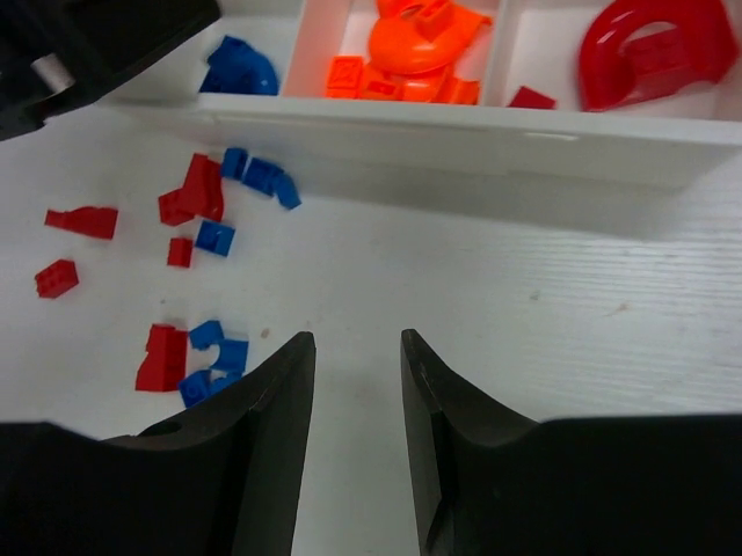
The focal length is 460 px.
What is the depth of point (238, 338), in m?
0.235
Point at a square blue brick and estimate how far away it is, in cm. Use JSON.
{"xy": [235, 156], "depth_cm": 24.3}
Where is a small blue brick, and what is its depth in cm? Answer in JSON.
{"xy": [206, 335], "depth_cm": 23.4}
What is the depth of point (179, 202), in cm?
24.2
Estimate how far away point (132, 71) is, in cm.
14.7
